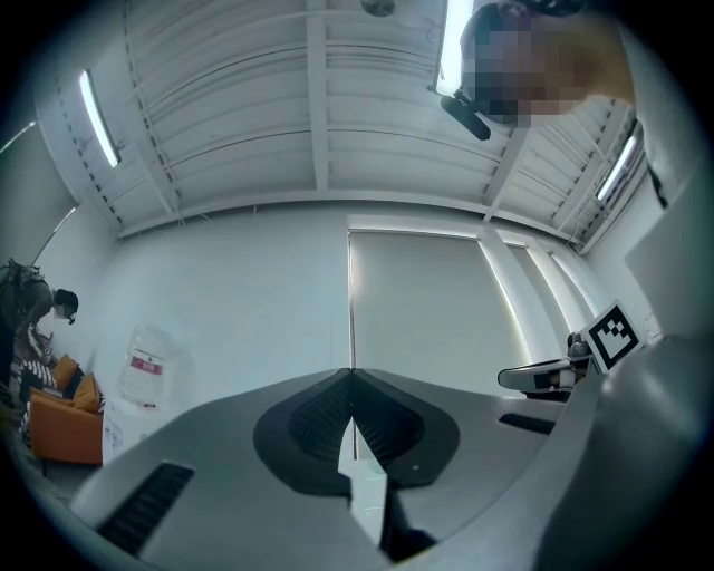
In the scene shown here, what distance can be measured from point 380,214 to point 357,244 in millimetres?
389

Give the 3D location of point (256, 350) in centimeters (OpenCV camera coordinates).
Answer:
(-54.0, 34.9, 79.0)

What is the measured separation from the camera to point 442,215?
1.650 meters

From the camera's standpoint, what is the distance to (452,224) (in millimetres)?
1620

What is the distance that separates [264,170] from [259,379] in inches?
70.26

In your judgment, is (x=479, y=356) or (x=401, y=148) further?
(x=401, y=148)

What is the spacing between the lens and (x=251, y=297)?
97.4 cm

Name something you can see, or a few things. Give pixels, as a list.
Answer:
- window blind (430, 307)

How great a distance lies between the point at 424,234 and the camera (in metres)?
1.693

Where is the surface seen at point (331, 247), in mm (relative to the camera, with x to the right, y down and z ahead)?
(-191, -298, 1261)

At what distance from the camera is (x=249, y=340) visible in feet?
2.674

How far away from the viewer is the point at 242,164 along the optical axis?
1247mm

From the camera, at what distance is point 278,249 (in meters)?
1.228

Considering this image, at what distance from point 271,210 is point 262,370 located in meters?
1.540

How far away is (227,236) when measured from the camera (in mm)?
1315

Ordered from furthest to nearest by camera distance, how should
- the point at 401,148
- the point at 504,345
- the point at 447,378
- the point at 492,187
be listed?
the point at 492,187, the point at 401,148, the point at 504,345, the point at 447,378

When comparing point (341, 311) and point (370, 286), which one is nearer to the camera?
point (341, 311)

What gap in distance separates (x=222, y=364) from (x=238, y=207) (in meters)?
1.723
